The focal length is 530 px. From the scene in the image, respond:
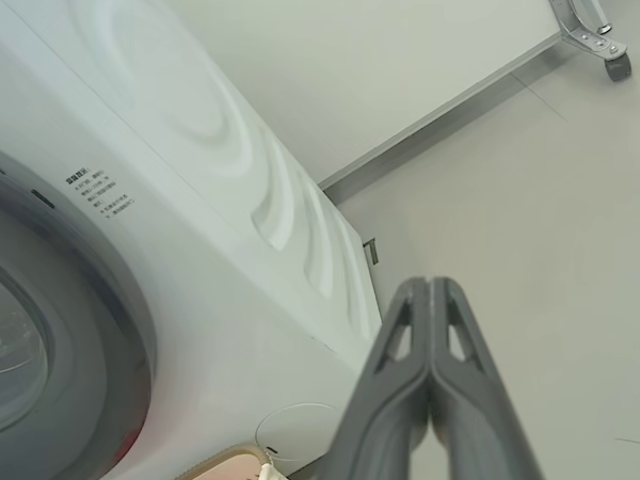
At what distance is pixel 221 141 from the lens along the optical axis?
2.338 ft

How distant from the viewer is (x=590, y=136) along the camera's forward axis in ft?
2.80

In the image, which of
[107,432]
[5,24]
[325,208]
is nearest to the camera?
[5,24]

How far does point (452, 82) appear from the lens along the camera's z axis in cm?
107.8

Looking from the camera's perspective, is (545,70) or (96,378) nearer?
(96,378)

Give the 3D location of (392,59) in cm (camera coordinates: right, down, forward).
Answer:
(14.0, -35.3, 105.1)

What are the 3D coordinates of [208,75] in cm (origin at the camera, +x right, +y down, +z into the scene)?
(-16.5, -24.4, 84.3)

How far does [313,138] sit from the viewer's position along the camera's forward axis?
1.13 meters

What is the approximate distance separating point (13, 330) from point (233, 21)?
0.66 metres

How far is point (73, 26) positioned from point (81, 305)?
0.26m

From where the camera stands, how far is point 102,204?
1.604ft

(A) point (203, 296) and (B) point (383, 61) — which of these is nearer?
(A) point (203, 296)

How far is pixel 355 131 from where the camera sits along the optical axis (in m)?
1.13

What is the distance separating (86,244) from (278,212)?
304 mm

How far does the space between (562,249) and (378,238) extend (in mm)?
426

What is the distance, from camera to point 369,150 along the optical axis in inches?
45.80

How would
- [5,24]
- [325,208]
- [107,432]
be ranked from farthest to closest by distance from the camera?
[325,208] → [107,432] → [5,24]

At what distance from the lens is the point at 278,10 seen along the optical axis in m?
0.99

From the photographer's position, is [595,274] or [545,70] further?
[545,70]

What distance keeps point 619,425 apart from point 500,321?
231 mm

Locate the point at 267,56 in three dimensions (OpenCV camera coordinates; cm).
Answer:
(-9.7, -34.1, 103.8)

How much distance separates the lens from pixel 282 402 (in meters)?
0.62

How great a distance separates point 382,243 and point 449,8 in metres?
0.46
